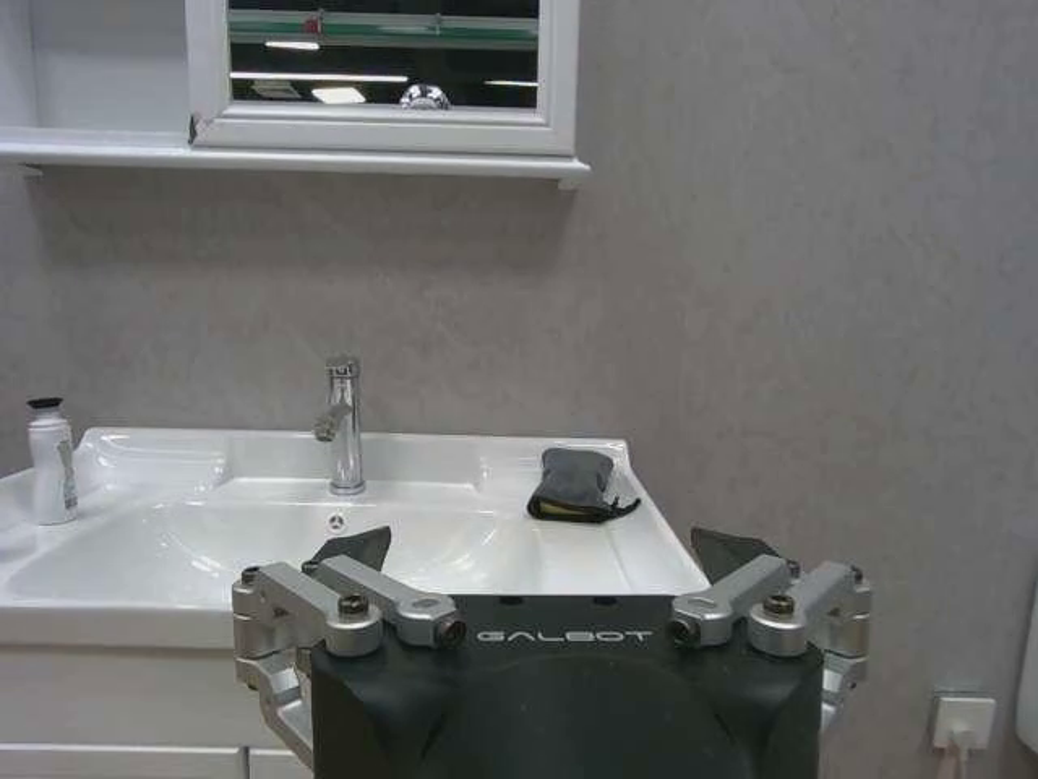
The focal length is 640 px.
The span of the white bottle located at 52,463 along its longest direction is 14.8 cm.
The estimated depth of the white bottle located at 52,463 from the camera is 72.5 cm.
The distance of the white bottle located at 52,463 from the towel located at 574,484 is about 61.7 cm.
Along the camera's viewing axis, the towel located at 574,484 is 81.1 cm out.
